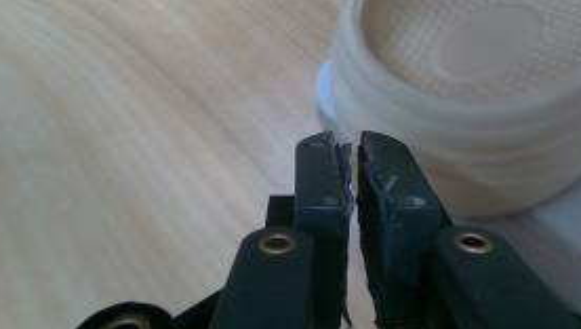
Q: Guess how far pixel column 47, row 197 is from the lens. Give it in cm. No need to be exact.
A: 19 cm
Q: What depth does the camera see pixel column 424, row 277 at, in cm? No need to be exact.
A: 8 cm
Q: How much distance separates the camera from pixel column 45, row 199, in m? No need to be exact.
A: 0.19 m
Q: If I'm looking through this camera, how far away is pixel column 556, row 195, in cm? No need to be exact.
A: 14 cm
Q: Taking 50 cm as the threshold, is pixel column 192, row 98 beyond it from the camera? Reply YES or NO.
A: NO
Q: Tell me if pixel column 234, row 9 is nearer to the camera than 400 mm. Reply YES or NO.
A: YES
